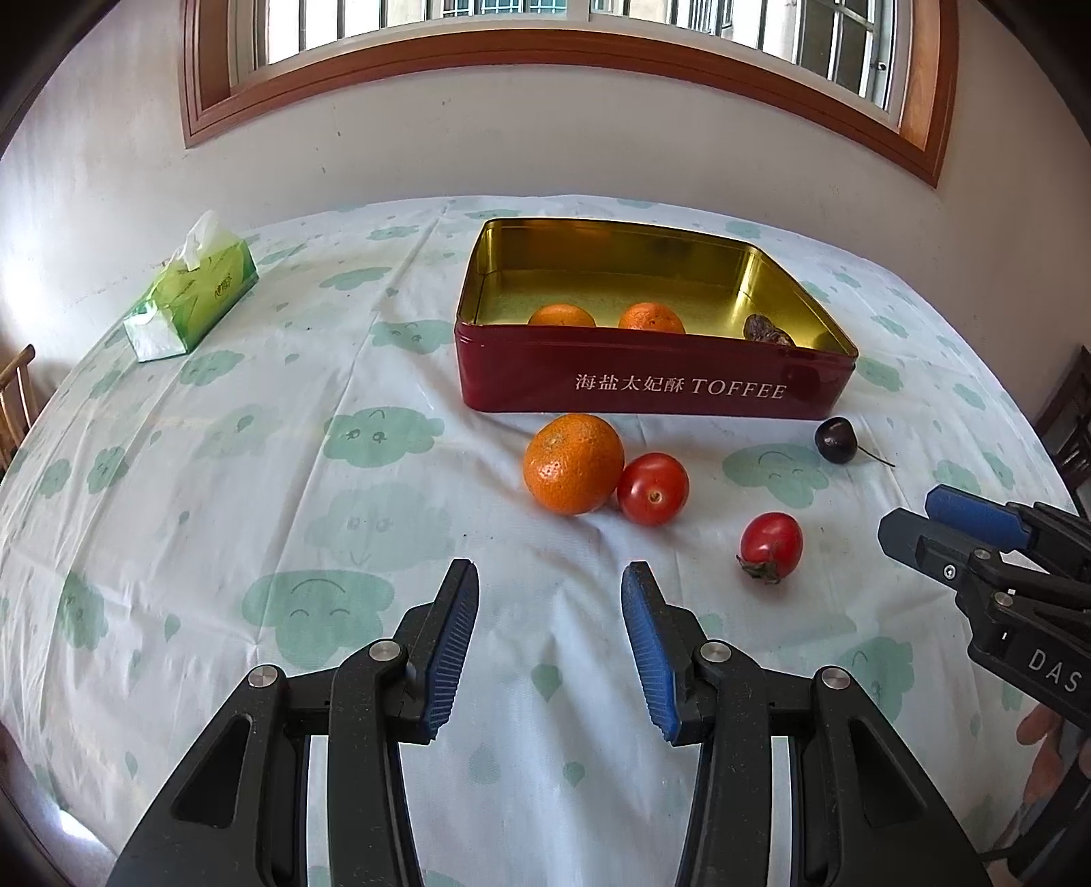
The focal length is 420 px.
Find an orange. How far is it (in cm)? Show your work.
Position in the image: (573, 463)
Edge pixels: (542, 505), (605, 421)
Span in pixels = √((605 - 542)² + (505 - 421)²) = 105 px
True span ≈ 4.2 cm
Depth = focal length · true span / span in pixels = 420 · 4.2 / 105 = 16.8 cm
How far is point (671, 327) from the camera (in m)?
0.226
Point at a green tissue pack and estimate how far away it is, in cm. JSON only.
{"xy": [210, 272], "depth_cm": 27.0}
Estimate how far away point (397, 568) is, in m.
0.158
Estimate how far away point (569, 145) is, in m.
0.540
